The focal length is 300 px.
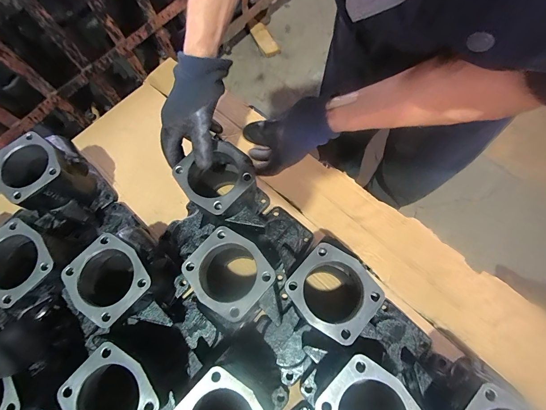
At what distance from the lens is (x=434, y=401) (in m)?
0.359

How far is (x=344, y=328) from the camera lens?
0.346 metres

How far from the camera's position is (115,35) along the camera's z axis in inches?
38.45

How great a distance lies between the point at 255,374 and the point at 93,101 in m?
1.297

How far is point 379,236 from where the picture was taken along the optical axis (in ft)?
1.681

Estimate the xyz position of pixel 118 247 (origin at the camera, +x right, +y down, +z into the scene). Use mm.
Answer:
(-201, 56, 390)

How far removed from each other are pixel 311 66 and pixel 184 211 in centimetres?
118.2

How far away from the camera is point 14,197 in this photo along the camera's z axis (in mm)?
417

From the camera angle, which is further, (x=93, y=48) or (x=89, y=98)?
(x=89, y=98)

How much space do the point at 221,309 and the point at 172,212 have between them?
23.9cm

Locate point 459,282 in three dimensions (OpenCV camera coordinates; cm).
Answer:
(29.9, 12.4, 48.1)

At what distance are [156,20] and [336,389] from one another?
126.9 centimetres

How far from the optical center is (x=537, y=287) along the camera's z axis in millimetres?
1005

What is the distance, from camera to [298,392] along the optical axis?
0.432 m

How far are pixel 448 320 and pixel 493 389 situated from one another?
5.53 inches

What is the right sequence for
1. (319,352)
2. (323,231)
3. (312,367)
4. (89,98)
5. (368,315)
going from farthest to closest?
(89,98), (323,231), (312,367), (319,352), (368,315)

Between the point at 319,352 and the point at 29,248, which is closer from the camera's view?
the point at 319,352

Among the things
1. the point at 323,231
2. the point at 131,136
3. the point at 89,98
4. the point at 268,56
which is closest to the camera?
the point at 323,231

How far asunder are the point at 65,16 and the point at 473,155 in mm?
1183

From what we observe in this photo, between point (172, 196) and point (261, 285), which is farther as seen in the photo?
point (172, 196)

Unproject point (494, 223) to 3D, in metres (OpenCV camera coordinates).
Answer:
(0.813, 0.070, 1.105)

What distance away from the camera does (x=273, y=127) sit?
0.393 metres

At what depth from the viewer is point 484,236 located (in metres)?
1.102
